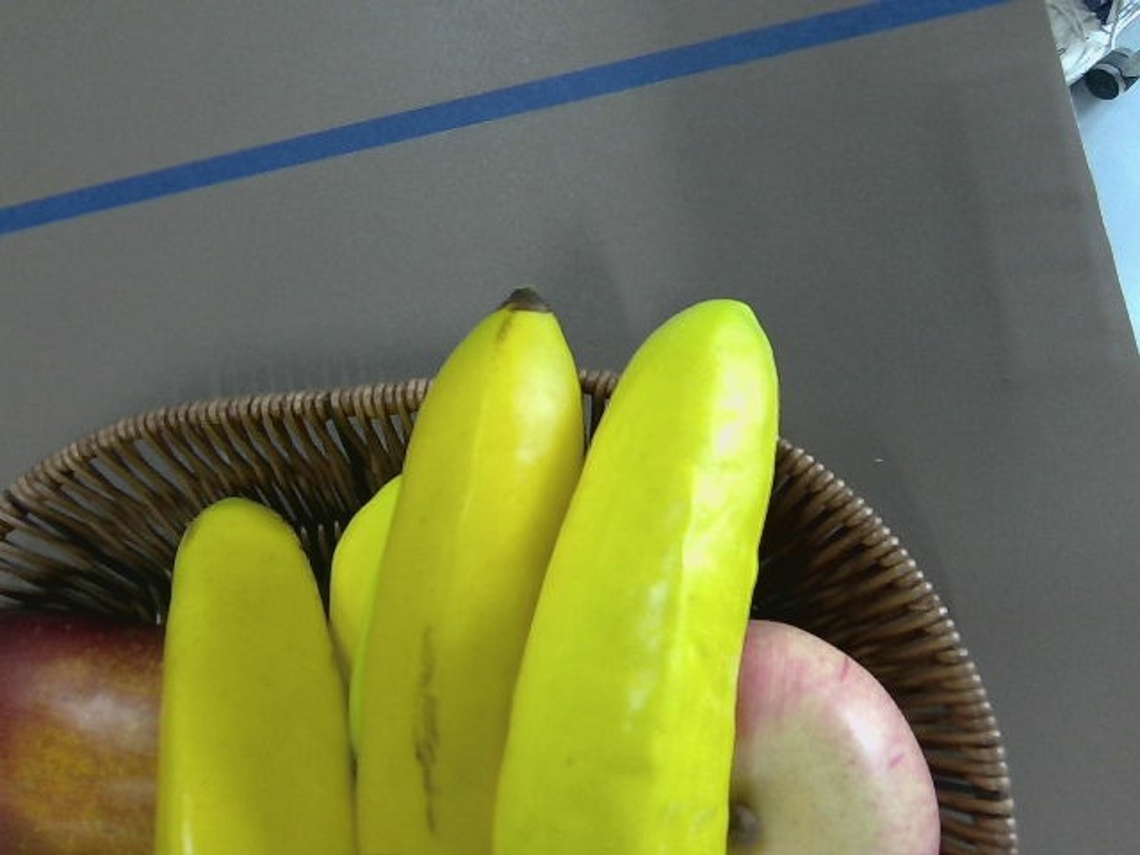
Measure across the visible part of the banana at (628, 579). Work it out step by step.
Physical size ~ 3.8 cm
Edges: (549, 569), (748, 594)
Apparent size = sqrt((748 - 549)**2 + (594 - 569)**2) = 201 px
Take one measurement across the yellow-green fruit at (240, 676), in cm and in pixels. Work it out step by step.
Physical size ~ 3.9 cm
Edges: (164, 676), (339, 676)
Apparent size = 339 - 164 = 175 px
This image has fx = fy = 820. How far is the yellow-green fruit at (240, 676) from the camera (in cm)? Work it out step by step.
Depth = focal length * physical size / apparent size = 820 * 3.9 / 175 = 18.3 cm
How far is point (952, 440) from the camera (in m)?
0.24
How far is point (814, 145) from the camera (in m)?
0.26
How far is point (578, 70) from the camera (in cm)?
27.5
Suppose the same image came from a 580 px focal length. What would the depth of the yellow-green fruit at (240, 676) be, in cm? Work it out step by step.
Depth = focal length * physical size / apparent size = 580 * 3.9 / 175 = 12.9 cm
